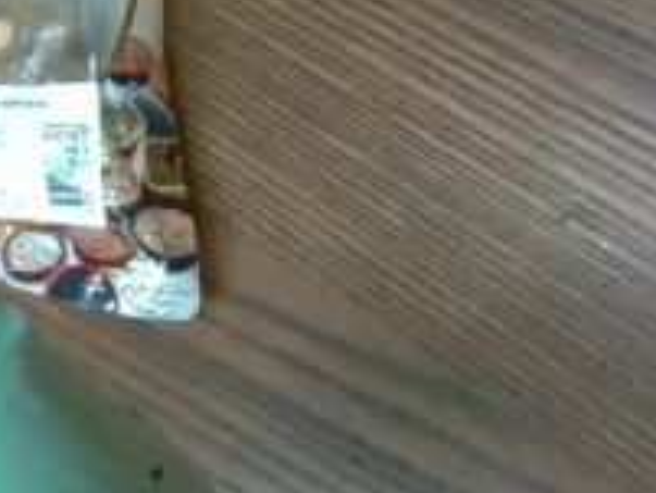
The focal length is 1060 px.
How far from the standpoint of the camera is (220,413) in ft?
0.993

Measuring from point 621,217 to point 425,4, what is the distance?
0.233 ft

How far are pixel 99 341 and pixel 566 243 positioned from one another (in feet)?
0.448

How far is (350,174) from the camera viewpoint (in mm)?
289

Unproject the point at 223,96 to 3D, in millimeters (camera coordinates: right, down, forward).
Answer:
(-30, -42, 304)

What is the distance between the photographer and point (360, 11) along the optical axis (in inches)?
11.37

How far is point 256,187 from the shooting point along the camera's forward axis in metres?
0.300

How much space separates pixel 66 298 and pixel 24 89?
61 mm

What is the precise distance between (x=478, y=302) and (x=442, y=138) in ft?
0.137

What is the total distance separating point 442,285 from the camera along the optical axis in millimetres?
279

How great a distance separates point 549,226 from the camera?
0.885 feet

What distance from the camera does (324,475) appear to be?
291 mm

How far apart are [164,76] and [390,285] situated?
0.086 metres

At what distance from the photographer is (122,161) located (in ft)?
0.939

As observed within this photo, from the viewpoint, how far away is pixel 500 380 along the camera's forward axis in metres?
0.274

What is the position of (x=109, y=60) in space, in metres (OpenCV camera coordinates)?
(-0.059, -0.051, 0.285)

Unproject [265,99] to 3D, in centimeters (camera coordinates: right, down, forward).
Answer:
(-1.8, -4.0, 29.9)
